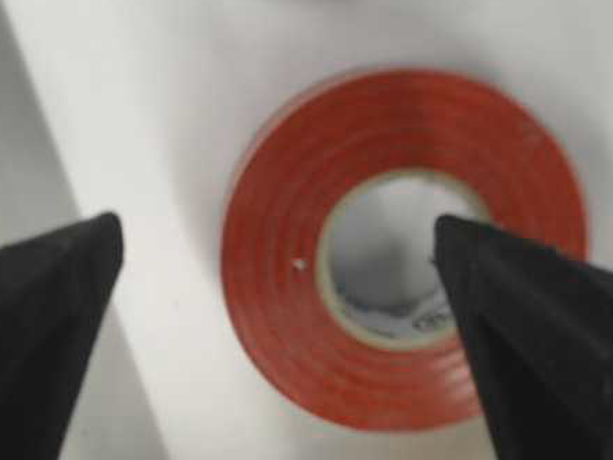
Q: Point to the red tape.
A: 398,251
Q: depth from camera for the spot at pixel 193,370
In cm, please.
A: 19.9 centimetres
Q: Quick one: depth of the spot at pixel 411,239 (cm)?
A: 18.8 centimetres
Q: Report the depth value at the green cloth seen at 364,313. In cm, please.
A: not in frame
